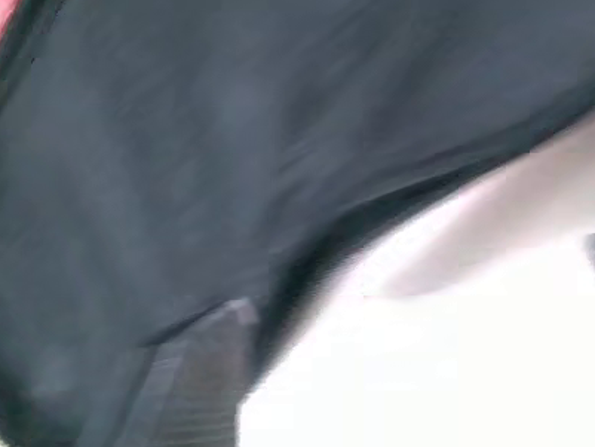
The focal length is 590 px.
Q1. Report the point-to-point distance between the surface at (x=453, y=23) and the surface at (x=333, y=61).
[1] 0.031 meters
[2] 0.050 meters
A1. [1]

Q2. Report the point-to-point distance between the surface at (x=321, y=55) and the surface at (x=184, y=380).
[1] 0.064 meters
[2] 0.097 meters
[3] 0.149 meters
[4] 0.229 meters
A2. [2]

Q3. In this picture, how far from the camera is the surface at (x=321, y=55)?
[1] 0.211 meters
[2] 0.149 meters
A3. [2]

